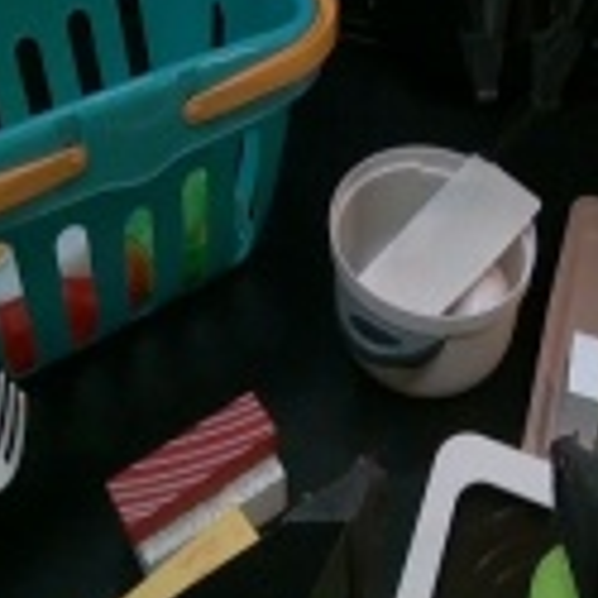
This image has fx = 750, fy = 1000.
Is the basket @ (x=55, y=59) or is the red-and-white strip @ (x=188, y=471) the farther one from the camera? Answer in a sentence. The basket is the farther one.
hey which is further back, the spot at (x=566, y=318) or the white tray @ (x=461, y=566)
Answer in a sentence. The spot at (x=566, y=318) lies farther out.
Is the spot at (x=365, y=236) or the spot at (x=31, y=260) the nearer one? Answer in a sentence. It's the spot at (x=31, y=260).
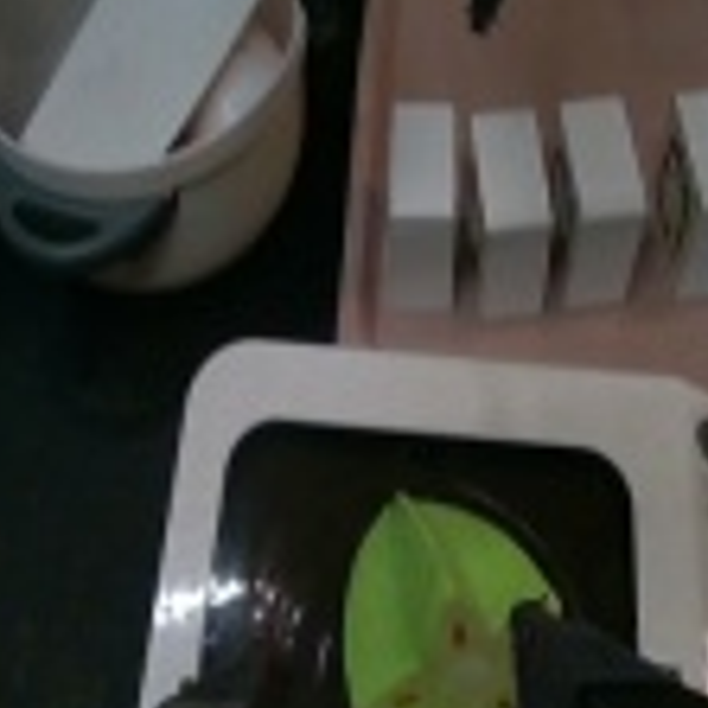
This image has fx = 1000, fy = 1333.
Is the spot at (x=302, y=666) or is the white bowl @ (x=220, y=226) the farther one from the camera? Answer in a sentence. The white bowl @ (x=220, y=226) is the farther one.
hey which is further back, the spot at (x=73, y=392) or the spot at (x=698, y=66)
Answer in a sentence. The spot at (x=698, y=66) lies farther out.
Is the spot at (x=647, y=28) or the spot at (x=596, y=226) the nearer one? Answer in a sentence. It's the spot at (x=596, y=226).
